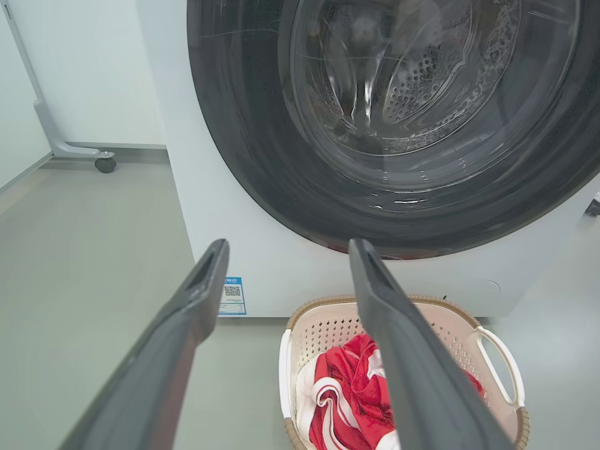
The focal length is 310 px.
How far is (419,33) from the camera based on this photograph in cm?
33.8

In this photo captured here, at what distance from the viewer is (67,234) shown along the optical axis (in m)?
0.80

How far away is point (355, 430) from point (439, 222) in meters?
0.31

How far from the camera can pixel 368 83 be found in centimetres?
36.9

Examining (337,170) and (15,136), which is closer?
(337,170)

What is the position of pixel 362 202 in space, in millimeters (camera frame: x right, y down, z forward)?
(81, -30, 404)

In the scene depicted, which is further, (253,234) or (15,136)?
(15,136)

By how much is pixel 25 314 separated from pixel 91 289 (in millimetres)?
132

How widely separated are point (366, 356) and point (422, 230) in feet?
0.73

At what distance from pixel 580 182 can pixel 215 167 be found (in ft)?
1.51

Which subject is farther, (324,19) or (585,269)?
(585,269)

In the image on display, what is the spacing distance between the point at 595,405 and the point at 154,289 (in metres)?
0.90

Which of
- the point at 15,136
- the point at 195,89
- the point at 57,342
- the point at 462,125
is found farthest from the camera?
the point at 15,136

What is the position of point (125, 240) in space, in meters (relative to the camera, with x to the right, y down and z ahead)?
(-0.467, 0.040, 0.793)

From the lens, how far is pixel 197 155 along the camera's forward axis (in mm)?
374

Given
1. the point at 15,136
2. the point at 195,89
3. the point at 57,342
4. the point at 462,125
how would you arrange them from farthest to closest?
the point at 15,136, the point at 57,342, the point at 462,125, the point at 195,89

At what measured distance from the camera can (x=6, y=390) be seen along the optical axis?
469 millimetres

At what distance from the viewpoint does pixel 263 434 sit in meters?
0.46

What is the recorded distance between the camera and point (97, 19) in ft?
2.47

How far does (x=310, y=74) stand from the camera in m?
0.34

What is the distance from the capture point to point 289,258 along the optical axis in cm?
48.5

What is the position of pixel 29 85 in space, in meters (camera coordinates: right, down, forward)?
(-0.727, -0.378, 0.768)

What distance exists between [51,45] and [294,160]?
87.6cm
